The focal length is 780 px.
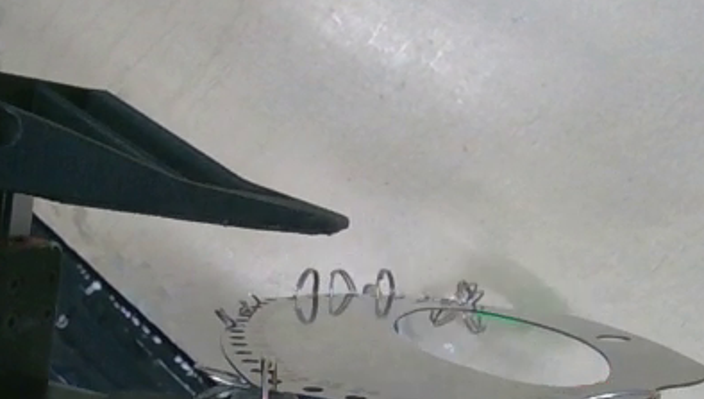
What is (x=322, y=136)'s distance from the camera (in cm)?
39.7

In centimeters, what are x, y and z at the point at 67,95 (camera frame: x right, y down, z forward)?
(-7.1, -2.6, 18.8)

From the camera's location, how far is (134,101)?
438 mm

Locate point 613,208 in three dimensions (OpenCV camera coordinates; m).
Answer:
(0.112, 0.004, 0.347)

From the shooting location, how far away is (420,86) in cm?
38.0

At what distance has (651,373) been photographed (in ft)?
1.094

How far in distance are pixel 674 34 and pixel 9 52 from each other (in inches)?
14.76

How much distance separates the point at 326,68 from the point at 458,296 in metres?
0.131

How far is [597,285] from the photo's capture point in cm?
34.9

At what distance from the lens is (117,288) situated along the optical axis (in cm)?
44.1

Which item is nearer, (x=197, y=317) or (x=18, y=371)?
(x=18, y=371)

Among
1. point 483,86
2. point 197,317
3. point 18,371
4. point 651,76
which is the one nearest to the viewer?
point 18,371

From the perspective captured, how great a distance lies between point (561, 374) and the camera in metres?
0.352

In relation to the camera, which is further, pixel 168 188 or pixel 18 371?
pixel 18 371

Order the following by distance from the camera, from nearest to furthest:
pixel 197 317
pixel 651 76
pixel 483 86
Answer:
1. pixel 651 76
2. pixel 483 86
3. pixel 197 317

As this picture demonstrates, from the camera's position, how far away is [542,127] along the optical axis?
1.178ft

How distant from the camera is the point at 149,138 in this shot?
19.1cm

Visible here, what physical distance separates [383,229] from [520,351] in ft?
0.281

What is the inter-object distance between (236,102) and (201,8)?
0.058m

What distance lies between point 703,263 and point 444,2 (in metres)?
0.163

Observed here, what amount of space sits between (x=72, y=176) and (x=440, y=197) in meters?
0.247

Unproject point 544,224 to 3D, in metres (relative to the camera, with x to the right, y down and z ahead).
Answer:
(0.085, 0.012, 0.358)
